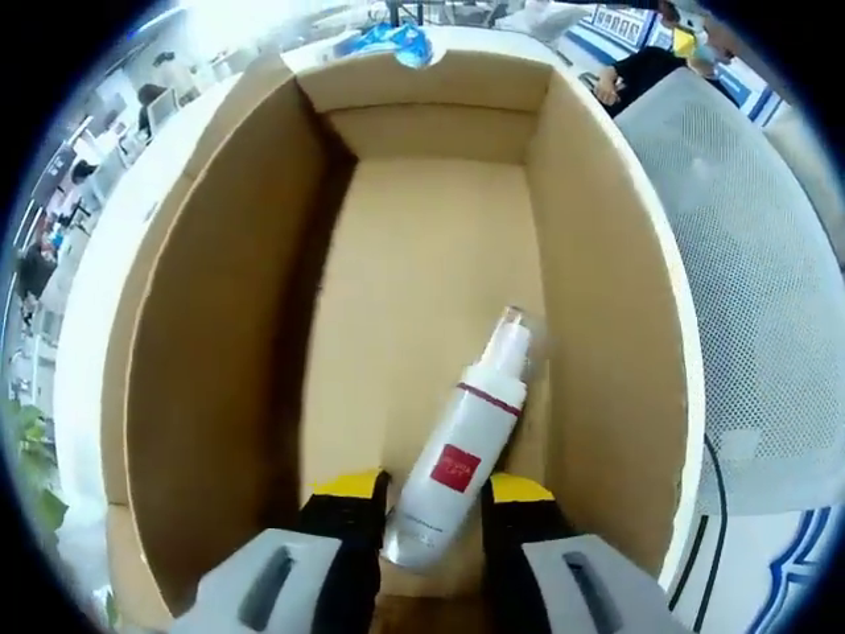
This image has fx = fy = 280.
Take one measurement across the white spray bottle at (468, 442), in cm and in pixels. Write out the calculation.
Physical size ~ 2.5 cm
Opposite edges: (438, 426), (497, 458)
Apparent size = sqrt((497 - 438)**2 + (458 - 426)**2) = 67 px
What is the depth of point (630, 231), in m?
0.063
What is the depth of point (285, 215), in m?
0.128
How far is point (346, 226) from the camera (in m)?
0.157
